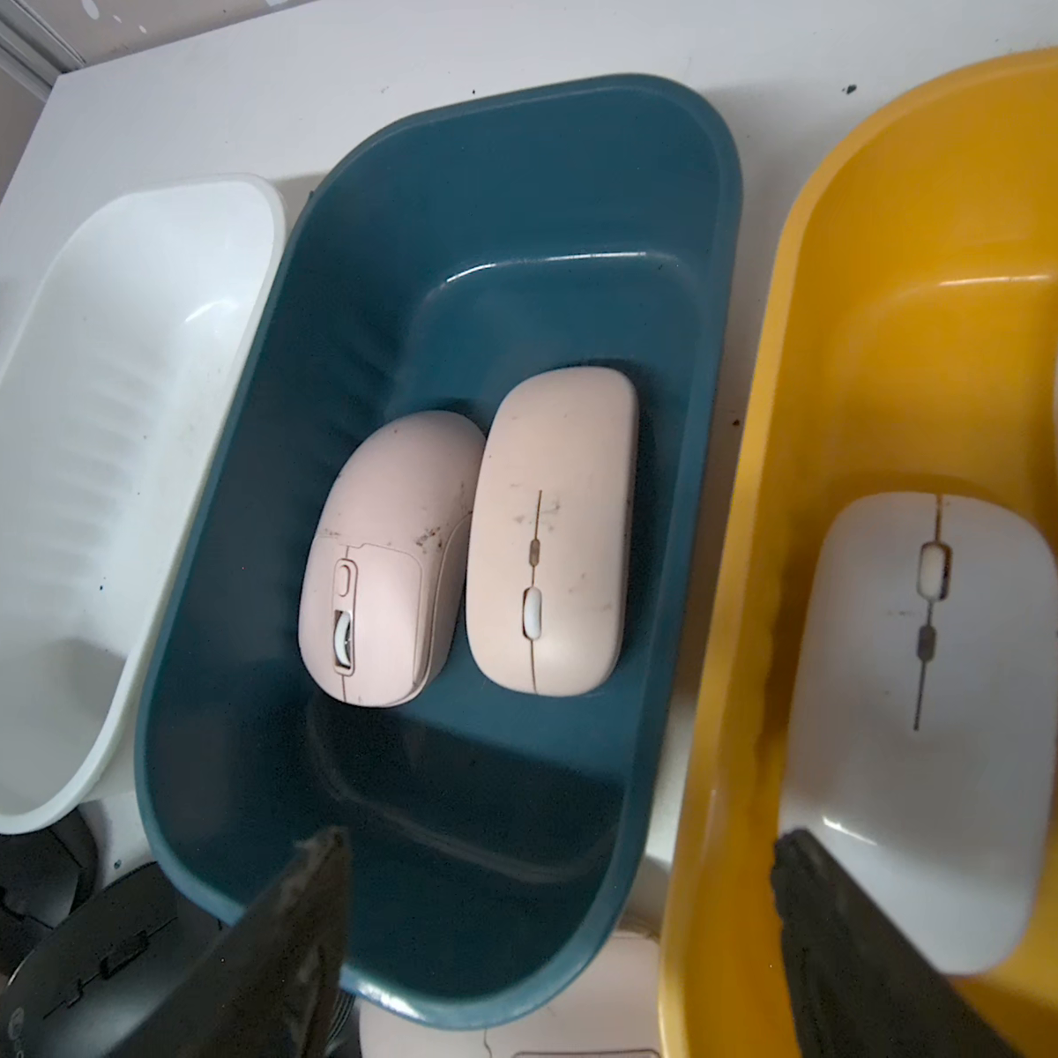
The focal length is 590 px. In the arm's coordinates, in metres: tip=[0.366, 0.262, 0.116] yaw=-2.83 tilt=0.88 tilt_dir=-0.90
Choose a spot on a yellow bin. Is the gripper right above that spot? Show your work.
Yellow bin: at (1057, 160)
Where the gripper would land: (627, 834)
Error right in the image ≈ 0.113 m
Error up in the image ≈ 0.149 m
Image right, in the arm's axes = (cos(yaw), sin(yaw)) = (cos(-2.83), sin(-2.83)) = (-0.952, -0.307)
Image up, in the arm's axes = (-sin(yaw), cos(yaw)) = (0.307, -0.952)
Move = error right * image right + error up * image up = 0.113 * (-0.952, -0.307) + 0.149 * (0.307, -0.952) = (-0.062, -0.177) m
New position = tip + move = (0.366, 0.262) + (-0.062, -0.177) = (0.304, 0.085) m
Distance to move = sqrt((-0.062)^2 + (-0.177)^2) = 0.188 m
Lined up (within 0.02 m)? 0.188 >= 0.02, so no
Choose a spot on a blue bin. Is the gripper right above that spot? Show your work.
Blue bin: at (517, 240)
Where the gripper would land: (627, 834)
Error right in the image ≈ -0.053 m
Error up in the image ≈ 0.201 m
Image right, in the arm's axes = (cos(yaw), sin(yaw)) = (cos(-2.83), sin(-2.83)) = (-0.952, -0.307)
Image up, in the arm's axes = (-sin(yaw), cos(yaw)) = (0.307, -0.952)
Move = error right * image right + error up * image up = -0.053 * (-0.952, -0.307) + 0.201 * (0.307, -0.952) = (0.112, -0.175) m
New position = tip + move = (0.366, 0.262) + (0.112, -0.175) = (0.478, 0.087) m
Distance to move = sqrt(0.112^2 + (-0.175)^2) = 0.208 m
Lined up (within 0.02 m)? 0.208 >= 0.02, so no
